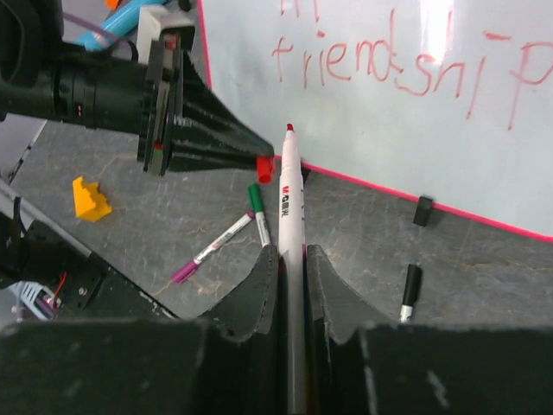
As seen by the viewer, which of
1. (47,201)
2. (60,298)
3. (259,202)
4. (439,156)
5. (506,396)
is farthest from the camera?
(47,201)

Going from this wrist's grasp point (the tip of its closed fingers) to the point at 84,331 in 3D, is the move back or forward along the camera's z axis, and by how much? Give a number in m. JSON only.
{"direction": "back", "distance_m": 0.115}

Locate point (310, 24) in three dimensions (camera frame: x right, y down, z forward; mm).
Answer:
(33, -175, 354)

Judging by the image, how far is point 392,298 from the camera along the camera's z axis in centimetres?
38.0

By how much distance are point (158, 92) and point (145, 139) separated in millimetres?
38

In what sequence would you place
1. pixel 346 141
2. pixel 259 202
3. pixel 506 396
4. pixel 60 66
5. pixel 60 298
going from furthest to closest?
pixel 60 298, pixel 259 202, pixel 346 141, pixel 60 66, pixel 506 396

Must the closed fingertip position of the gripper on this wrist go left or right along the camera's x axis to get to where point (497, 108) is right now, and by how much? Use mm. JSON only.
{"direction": "right", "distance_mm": 170}

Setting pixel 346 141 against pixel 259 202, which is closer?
pixel 346 141

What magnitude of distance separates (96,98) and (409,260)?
318mm

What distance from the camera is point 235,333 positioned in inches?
2.55

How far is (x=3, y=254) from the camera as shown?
48.5 centimetres

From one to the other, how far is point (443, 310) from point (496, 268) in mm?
65

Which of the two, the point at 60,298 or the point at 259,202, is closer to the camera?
the point at 259,202

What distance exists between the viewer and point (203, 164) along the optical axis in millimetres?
296

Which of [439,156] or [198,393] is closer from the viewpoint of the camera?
[198,393]

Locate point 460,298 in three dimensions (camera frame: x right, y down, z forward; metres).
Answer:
(0.181, 0.089, 0.353)

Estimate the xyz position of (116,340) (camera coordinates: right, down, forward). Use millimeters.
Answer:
(-14, 11, 33)

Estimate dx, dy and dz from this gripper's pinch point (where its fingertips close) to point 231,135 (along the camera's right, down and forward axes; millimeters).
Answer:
(-43, -74, 145)

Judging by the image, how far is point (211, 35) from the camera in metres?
0.433

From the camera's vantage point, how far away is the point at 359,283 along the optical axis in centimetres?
39.9

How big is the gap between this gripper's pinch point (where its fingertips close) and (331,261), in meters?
0.279

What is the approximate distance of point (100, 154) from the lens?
0.632m

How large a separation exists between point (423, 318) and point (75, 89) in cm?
35.8

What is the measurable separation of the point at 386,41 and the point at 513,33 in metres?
0.098

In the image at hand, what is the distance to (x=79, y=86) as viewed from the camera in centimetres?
26.3

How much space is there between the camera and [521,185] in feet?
0.994

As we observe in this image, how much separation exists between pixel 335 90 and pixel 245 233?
20.8 cm
